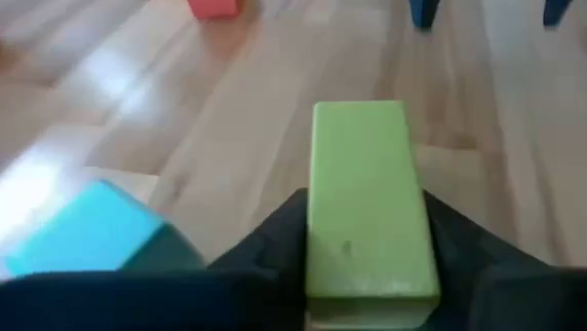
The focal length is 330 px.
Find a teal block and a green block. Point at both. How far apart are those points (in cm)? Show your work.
Teal block: pixel (106, 233), depth ~ 8.7 cm
Green block: pixel (373, 286), depth ~ 7.2 cm
Difference across the image ~ 6.9 cm
Depth difference = 8.7 - 7.2 = 1.5 cm
Straight-line distance = sqrt(difference across the image**2 + depth difference**2) = sqrt(6.9**2 + 1.5**2) = 7.1 cm
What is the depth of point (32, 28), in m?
0.23
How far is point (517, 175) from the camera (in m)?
0.12
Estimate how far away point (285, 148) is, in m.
0.14
